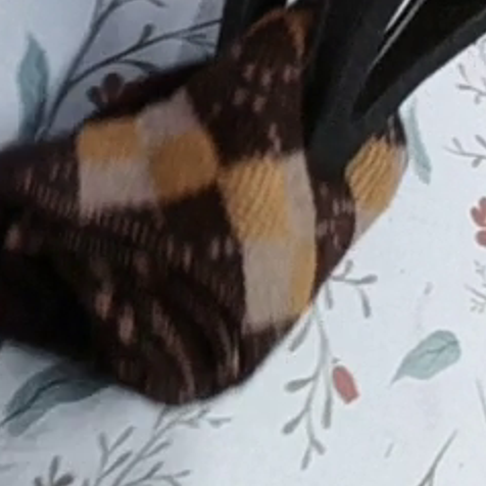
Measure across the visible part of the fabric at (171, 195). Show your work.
Actual size ≈ 5.8 cm
Opposite edges: (124, 96), (254, 369)
Apparent size = √((254 − 124)² + (369 − 96)²) = 302 px
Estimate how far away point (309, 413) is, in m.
0.16
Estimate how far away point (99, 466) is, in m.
0.14
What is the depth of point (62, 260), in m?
0.12
